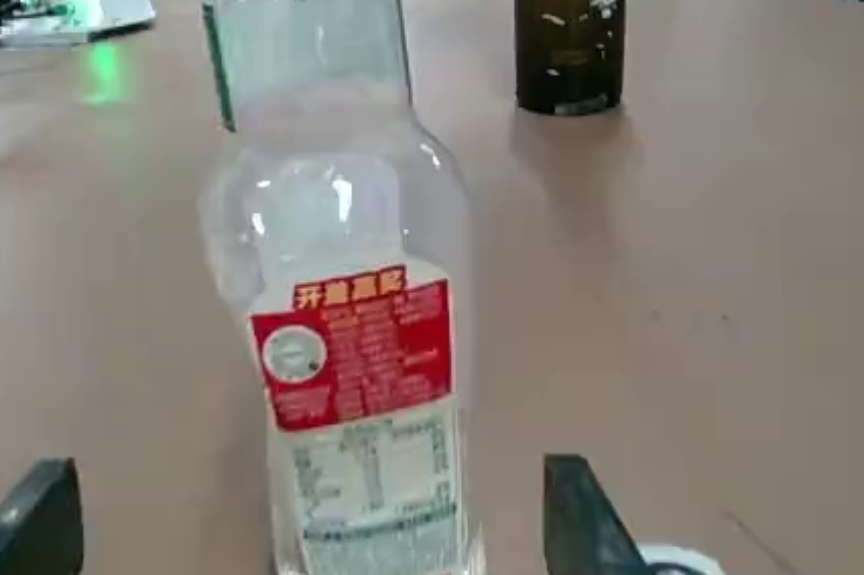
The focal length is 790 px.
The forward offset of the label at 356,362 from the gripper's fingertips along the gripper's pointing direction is 0.9 cm.
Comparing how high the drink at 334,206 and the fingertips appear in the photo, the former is higher.
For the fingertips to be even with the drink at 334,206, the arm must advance 0.5 cm.
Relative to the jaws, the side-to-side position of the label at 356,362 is 0.7 cm to the right.
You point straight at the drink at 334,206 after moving 0.3 cm to the right and 5.0 cm up.
